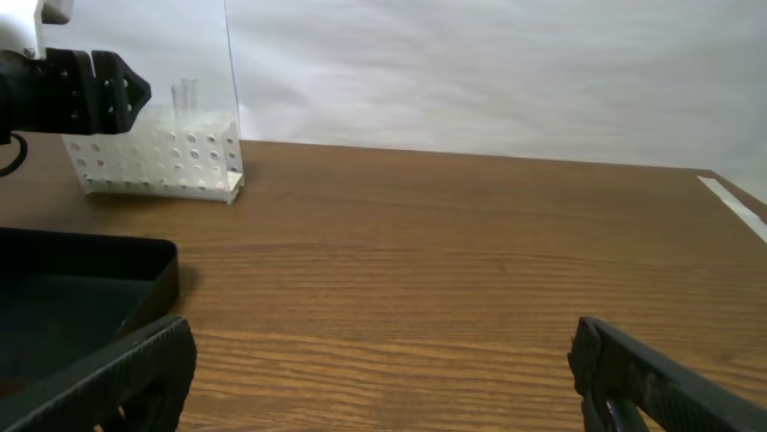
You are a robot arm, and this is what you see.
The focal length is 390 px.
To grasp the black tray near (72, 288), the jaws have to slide left.
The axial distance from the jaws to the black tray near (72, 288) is 186 mm.
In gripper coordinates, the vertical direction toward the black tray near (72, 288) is down.
